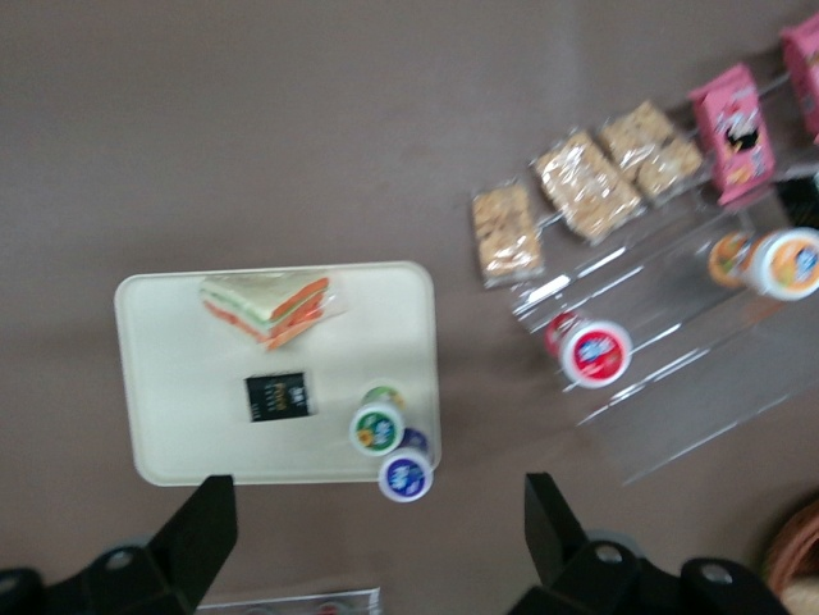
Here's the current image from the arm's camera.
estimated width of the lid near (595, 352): 5.9 cm
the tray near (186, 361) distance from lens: 60.4 cm
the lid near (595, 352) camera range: 41.2 cm
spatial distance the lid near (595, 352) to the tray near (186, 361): 47.4 cm
